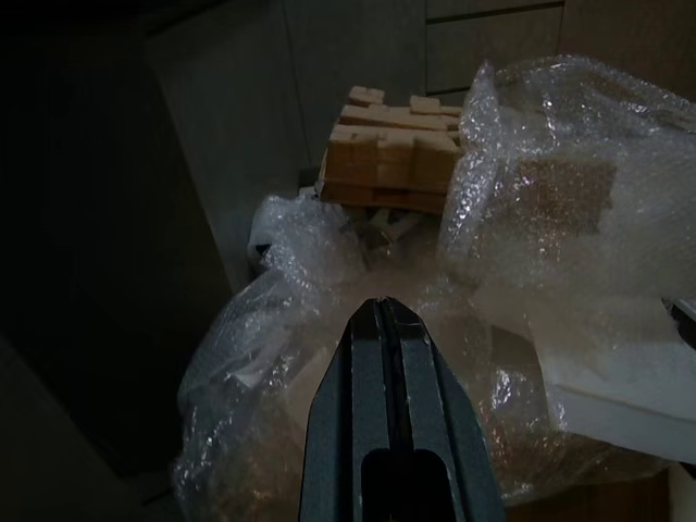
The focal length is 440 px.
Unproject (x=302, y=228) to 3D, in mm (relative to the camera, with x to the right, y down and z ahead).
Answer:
(-61, -42, 556)

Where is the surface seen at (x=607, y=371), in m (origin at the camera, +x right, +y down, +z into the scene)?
(0.270, 0.116, 0.452)

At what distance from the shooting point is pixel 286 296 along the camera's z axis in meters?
0.522

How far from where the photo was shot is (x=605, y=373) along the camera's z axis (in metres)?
0.450

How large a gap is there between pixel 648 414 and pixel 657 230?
0.203 m

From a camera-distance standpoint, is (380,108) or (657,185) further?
(380,108)

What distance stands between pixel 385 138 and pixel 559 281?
254 millimetres

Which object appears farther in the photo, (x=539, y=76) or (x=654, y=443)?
(x=539, y=76)

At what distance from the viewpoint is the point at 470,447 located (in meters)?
0.069

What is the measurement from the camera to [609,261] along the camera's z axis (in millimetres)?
478

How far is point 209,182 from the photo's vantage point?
55.1 centimetres

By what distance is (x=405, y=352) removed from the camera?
0.265 feet

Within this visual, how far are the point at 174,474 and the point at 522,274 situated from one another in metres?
0.438

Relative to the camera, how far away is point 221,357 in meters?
0.537

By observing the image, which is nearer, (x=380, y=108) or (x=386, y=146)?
(x=386, y=146)

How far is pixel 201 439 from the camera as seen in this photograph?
486 millimetres

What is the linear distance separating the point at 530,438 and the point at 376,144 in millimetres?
356

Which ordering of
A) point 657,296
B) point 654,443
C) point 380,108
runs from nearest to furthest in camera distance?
1. point 654,443
2. point 657,296
3. point 380,108

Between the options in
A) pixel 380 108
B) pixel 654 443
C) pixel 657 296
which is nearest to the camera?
pixel 654 443

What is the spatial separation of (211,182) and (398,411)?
0.539 m

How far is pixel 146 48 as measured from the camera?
42.0 centimetres

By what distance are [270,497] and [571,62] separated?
58.7cm

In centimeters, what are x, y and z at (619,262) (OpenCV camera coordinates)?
(30.1, 0.1, 48.2)
